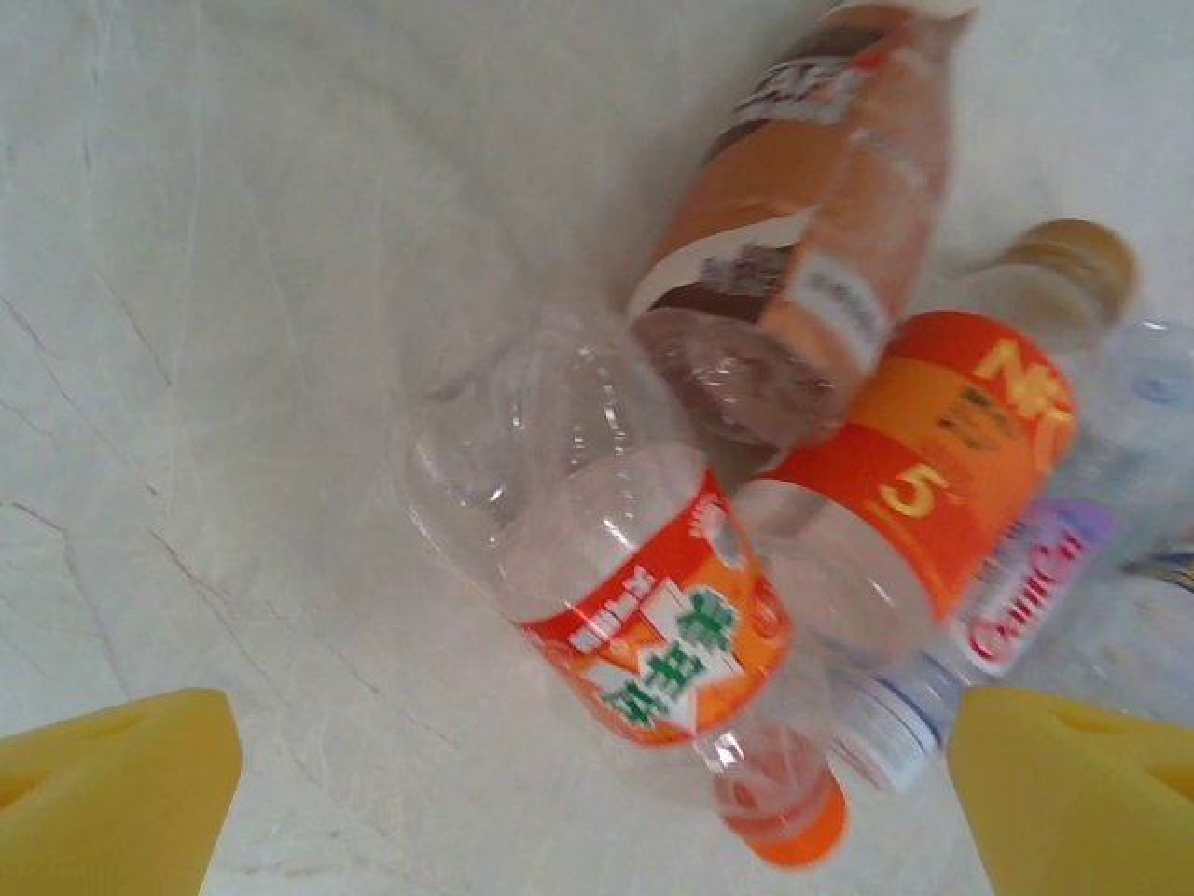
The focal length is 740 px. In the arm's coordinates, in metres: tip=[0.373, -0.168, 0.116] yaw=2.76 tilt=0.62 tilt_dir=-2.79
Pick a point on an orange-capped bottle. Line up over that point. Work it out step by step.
Orange-capped bottle: at (635, 616)
Spot straight below the gripper: (403, 578)
Error right in the picture ≈ 0.030 m
Error up in the picture ≈ 0.001 m
Picture right, in the arm's axes = (cos(yaw), sin(yaw)) = (cos(2.76), sin(2.76)) = (-0.928, 0.372)
Picture up, in the arm's axes = (-sin(yaw), cos(yaw)) = (-0.372, -0.928)
Move = error right × picture right + error up × picture up = 0.030 × (-0.928, 0.372) + 0.001 × (-0.372, -0.928) = (-0.028, 0.010) m
Goal = tip + move = (0.373, -0.168) + (-0.028, 0.010) = (0.345, -0.158) m
Length of the move = √((-0.028)² + 0.010²) = 0.030 m
Lined up before moving (within 0.02 m)? 0.030 ≥ 0.02, so no
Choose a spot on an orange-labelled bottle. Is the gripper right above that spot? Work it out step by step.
Orange-labelled bottle: at (933, 467)
Spot straight below the gripper: (403, 578)
Error right in the picture ≈ 0.106 m
Error up in the picture ≈ 0.026 m
Picture right, in the arm's axes = (cos(yaw), sin(yaw)) = (cos(2.76), sin(2.76)) = (-0.928, 0.372)
Picture up, in the arm's axes = (-sin(yaw), cos(yaw)) = (-0.372, -0.928)
Move = error right × picture right + error up × picture up = 0.106 × (-0.928, 0.372) + 0.026 × (-0.372, -0.928) = (-0.108, 0.015) m
Goal = tip + move = (0.373, -0.168) + (-0.108, 0.015) = (0.265, -0.153) m
Length of the move = √((-0.108)² + 0.015²) = 0.109 m
Lined up (within 0.02 m)? 0.109 ≥ 0.02, so no
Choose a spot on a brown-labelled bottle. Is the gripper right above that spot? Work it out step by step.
Brown-labelled bottle: at (821, 206)
Spot straight below the gripper: (403, 578)
Error right in the picture ≈ 0.073 m
Error up in the picture ≈ 0.082 m
Picture right, in the arm's axes = (cos(yaw), sin(yaw)) = (cos(2.76), sin(2.76)) = (-0.928, 0.372)
Picture up, in the arm's axes = (-sin(yaw), cos(yaw)) = (-0.372, -0.928)
Move = error right × picture right + error up × picture up = 0.073 × (-0.928, 0.372) + 0.082 × (-0.372, -0.928) = (-0.098, -0.049) m
Goal = tip + move = (0.373, -0.168) + (-0.098, -0.049) = (0.275, -0.217) m
Length of the move = √((-0.098)² + (-0.049)²) = 0.110 m
Lined up (within 0.02 m)? 0.110 ≥ 0.02, so no
